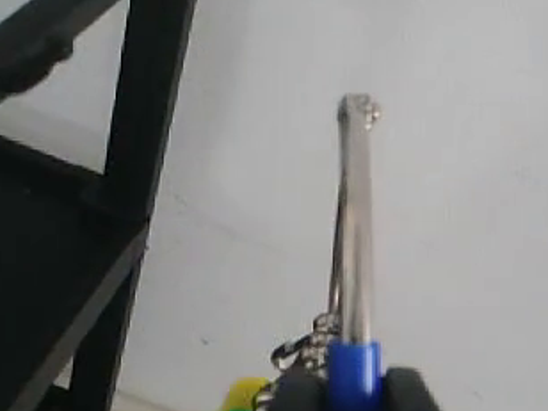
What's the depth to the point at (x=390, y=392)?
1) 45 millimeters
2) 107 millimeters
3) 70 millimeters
2)
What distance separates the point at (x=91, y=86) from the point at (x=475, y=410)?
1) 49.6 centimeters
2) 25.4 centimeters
2)
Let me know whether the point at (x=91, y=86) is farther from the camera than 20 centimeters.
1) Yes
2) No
1)
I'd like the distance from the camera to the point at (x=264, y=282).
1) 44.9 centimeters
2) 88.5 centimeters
1)
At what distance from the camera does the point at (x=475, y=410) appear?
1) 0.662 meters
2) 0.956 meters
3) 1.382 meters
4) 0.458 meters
4)
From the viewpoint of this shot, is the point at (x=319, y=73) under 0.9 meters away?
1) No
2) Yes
2)
